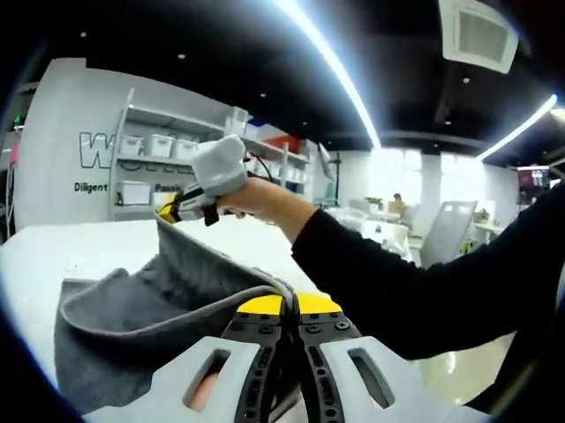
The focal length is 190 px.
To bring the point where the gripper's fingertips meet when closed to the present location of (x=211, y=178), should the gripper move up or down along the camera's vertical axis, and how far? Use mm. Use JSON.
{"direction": "up", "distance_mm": 92}

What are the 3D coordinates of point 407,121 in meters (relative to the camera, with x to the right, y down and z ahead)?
(2.873, -2.128, 3.368)

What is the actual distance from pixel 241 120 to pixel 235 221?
2.21 m

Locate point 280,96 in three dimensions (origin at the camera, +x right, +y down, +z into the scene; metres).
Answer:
(-0.109, -2.189, 3.099)

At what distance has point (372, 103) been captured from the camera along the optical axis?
10.116ft

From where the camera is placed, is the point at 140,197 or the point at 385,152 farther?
the point at 385,152

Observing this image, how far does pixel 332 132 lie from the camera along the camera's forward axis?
4716 millimetres

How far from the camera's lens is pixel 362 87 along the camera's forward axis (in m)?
2.63

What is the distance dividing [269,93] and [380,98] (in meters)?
2.16

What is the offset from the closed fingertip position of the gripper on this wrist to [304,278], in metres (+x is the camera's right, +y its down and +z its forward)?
(0.044, 0.104, 0.287)

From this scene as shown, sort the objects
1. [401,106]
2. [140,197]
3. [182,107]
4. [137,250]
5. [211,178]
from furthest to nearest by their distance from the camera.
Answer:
[401,106] → [182,107] → [140,197] → [137,250] → [211,178]

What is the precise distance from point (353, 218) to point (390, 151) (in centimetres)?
523.2

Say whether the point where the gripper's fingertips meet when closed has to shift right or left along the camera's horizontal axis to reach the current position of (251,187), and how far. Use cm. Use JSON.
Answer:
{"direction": "left", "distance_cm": 4.3}

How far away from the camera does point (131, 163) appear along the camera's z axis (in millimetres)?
1828

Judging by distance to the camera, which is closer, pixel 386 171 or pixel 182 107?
pixel 182 107

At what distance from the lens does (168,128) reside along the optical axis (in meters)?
2.14

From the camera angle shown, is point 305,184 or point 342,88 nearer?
point 342,88

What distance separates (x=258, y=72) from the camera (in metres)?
2.35

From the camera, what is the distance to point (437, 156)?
13.239ft

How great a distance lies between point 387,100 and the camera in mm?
2830

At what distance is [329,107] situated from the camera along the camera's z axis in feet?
11.24

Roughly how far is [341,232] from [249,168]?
296.3 cm

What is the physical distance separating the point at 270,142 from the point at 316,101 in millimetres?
1486

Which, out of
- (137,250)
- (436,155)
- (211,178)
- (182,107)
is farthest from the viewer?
(436,155)

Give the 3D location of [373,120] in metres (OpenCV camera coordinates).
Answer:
(2.127, -2.198, 3.790)

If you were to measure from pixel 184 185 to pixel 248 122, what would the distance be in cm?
192.9

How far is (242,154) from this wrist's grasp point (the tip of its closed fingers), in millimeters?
165
